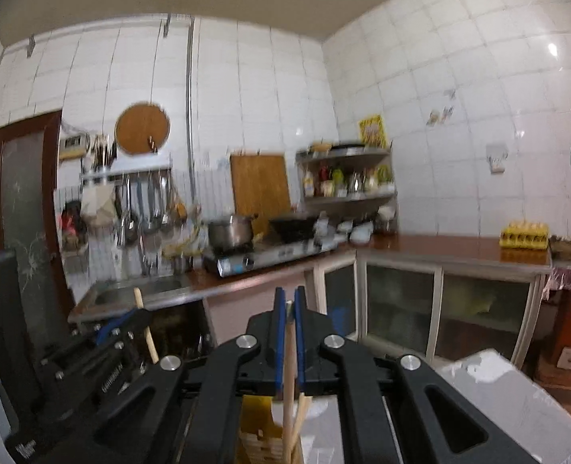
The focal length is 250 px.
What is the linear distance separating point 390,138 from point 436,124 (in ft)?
1.337

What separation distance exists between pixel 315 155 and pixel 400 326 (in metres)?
1.305

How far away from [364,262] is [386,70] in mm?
1510

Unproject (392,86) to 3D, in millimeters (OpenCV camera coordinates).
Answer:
(827, -1124, 1544)

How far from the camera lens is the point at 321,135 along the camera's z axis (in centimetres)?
202.7

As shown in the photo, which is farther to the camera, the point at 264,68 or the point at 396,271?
the point at 264,68

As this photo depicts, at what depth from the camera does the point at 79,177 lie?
3.379ft

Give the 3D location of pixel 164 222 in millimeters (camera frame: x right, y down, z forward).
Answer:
(-698, -55, 1311)

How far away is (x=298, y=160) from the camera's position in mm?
1863

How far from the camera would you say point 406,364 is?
6.1 cm

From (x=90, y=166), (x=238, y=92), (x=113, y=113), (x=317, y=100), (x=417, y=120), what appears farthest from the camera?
(x=317, y=100)

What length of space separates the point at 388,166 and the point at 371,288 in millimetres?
960

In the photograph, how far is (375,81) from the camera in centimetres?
165.7

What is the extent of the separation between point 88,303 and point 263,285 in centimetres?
86.4

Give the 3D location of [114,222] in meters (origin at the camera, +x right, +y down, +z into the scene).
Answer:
(-1.015, -0.053, 1.215)

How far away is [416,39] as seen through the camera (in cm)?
122.0

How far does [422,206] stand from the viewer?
1.567 meters

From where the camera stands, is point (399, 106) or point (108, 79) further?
point (399, 106)

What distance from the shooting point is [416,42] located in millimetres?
1231

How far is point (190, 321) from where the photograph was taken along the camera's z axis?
3.402 ft

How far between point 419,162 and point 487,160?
1.709ft

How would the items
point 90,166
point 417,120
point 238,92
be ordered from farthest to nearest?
point 238,92 → point 417,120 → point 90,166
